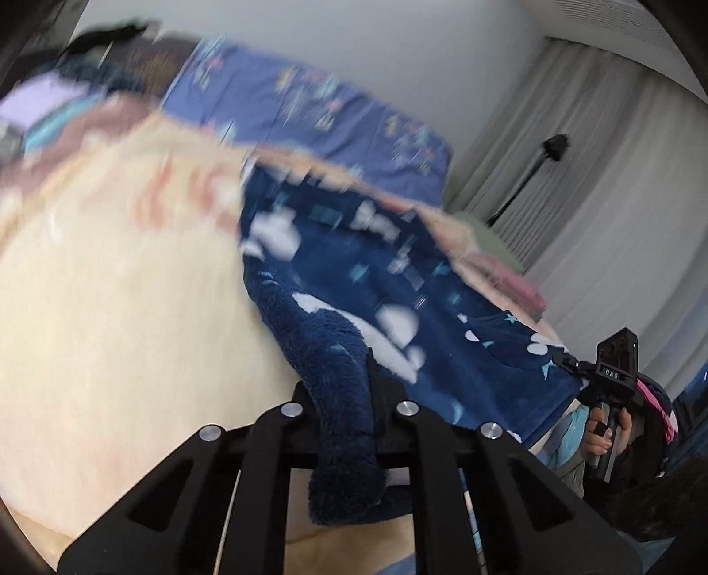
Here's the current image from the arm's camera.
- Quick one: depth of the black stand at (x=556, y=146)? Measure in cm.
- 90.6 centimeters
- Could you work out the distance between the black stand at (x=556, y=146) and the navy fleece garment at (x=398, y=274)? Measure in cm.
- 127.2 centimeters
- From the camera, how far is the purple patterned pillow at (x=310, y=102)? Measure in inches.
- 38.3 inches
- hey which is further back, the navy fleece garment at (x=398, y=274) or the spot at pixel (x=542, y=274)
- the spot at pixel (x=542, y=274)
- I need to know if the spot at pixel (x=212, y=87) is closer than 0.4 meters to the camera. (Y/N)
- N
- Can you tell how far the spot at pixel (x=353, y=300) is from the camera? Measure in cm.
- 27.8 centimeters
